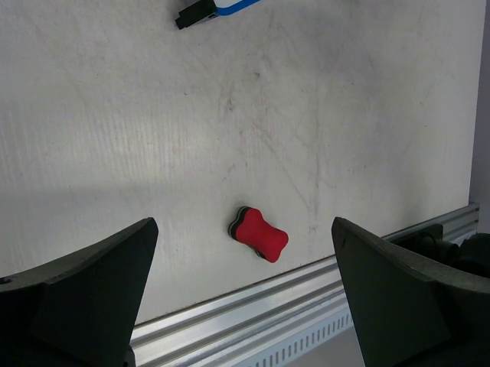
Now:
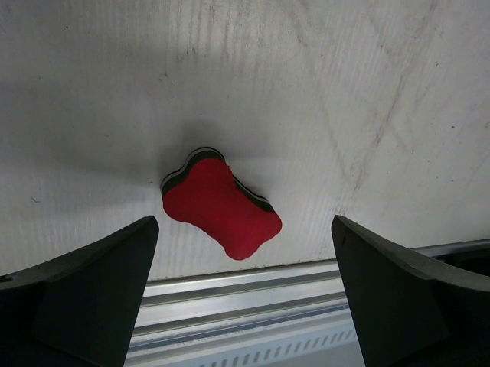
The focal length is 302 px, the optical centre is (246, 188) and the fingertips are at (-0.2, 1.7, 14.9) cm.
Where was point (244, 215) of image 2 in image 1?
[271, 234]
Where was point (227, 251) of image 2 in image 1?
[266, 257]
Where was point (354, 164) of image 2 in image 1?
[310, 200]
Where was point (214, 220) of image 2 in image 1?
[258, 240]
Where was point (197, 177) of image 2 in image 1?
[248, 218]
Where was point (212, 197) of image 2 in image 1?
[256, 227]
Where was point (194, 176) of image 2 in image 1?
[247, 218]
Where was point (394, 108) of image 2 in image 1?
[319, 169]
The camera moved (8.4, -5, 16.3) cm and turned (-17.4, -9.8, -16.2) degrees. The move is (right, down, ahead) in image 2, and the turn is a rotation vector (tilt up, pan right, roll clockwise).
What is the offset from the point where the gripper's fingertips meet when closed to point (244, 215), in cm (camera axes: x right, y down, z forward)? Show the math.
Match in image 1: (271, 234)
Lens distortion: small
Corrected for the turn = (271, 234) rotated by (17.4, 9.8, 16.2) degrees = (323, 155)
Disparity in x = 323 - 244 = 79 px
Pixels from centre = 323 - 246 = 77 px
Depth = (focal length × move right - pixels from centre × move ahead) / disparity = (302 × 8.4 - 77 × 16.3) / 79 = (2536.8 - 1255.1) / 79 = 1281.7 / 79 = 16.2 cm
Right of the camera = (x - centre x) × depth / focal length = (244 - 246) × 16.2 / 302 = -0.1 cm
Down from the camera = (y - centre y) × depth / focal length = (215 - 188) × 16.2 / 302 = 1.4 cm
From the fingertips = (right, down, depth) - fingertips = (-0.1, 1.4, 16.2) - (-0.2, 1.7, 14.9) = (0.1, -0.3, 1.3) cm
Between the fingers? maybe
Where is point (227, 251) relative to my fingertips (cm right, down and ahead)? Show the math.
Match in image 1: (266, 257)
Lens distortion: small
Corrected for the turn = (266, 257) rotated by (17.4, 9.8, 16.2) degrees = (310, 176)
Disparity in x = 310 - 227 = 83 px
Pixels from centre = 310 - 246 = 64 px
Depth = (focal length × move right - pixels from centre × move ahead) / disparity = (302 × 8.4 - 64 × 16.3) / 83 = (2536.8 - 1043.2) / 83 = 1493.6 / 83 = 18.0 cm
Right of the camera = (x - centre x) × depth / focal length = (227 - 246) × 18.0 / 302 = -1.1 cm
Down from the camera = (y - centre y) × depth / focal length = (251 - 188) × 18.0 / 302 = 3.8 cm
From the fingertips = (right, down, depth) - fingertips = (-1.1, 3.8, 18.0) - (-0.2, 1.7, 14.9) = (-0.9, 2.1, 3.1) cm
Between the fingers? no
